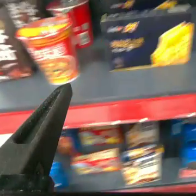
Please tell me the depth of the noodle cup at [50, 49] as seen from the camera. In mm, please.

317 mm

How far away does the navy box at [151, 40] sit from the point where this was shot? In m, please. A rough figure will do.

0.31 m

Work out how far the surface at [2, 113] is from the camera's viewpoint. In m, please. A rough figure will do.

0.35 m

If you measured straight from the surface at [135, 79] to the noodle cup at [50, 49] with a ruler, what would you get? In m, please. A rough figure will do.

0.16 m

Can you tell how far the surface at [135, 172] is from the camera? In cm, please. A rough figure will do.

53 cm

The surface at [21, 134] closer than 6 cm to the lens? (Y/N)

N

